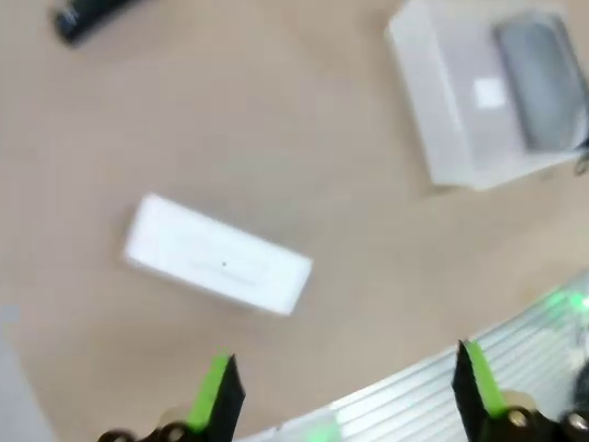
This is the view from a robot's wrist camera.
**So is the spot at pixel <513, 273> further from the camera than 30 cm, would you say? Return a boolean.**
true

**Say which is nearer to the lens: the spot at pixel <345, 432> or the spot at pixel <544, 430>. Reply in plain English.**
The spot at pixel <544, 430>, I think.

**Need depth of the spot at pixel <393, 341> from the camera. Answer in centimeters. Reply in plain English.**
It's 40.6 cm away.

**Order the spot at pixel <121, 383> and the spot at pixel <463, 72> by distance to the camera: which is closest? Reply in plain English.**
Closer: the spot at pixel <121, 383>

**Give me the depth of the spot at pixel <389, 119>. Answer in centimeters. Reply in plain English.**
About 40.7 cm from the camera.

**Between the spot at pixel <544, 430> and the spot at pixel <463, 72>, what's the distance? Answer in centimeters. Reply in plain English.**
46.2 cm or so.

